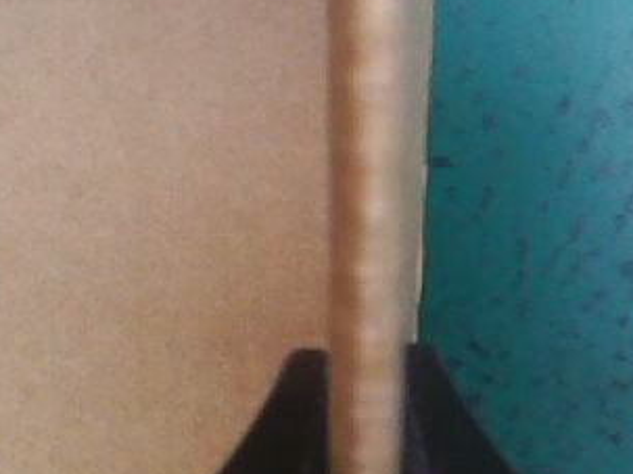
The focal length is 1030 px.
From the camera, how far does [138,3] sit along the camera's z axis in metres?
0.175

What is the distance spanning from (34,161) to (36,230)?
0.041 ft

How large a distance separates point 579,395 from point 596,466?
0.052 feet

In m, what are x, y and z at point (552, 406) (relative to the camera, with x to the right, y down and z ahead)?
(0.055, 0.039, 0.244)

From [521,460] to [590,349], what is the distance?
0.100 ft

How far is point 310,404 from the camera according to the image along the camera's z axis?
0.104 metres

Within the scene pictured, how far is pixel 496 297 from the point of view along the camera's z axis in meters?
0.251

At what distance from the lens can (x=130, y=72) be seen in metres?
0.178

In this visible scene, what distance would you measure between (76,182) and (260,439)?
9.8cm

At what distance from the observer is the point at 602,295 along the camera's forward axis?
0.242 metres

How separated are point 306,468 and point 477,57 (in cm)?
18.3

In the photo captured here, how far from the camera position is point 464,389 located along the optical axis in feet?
0.829

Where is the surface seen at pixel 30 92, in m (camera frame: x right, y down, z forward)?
(-0.050, -0.025, 0.182)

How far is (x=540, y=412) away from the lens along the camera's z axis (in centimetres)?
24.5

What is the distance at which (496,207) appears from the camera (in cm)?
25.3

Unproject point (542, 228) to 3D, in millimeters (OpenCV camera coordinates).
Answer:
(54, -2, 248)

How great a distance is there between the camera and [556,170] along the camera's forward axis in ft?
0.813
